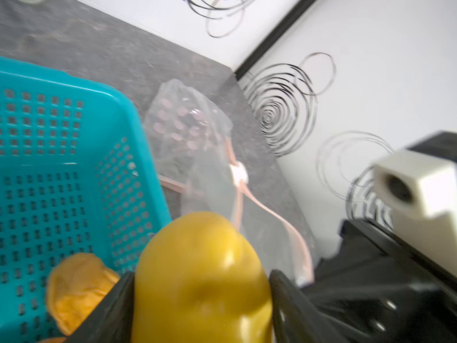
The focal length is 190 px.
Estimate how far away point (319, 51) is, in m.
0.62
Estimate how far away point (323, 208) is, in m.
0.65
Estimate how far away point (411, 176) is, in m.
0.11
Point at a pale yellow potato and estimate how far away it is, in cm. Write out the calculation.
Position in the image: (201, 279)
Edge pixels: (134, 277), (267, 277)
Size in the image = 267 − 134 = 133 px
True size ≈ 5.9 cm
Distance from the camera = focal length × true size / size in the image = 190 × 5.9 / 133 = 8.4 cm
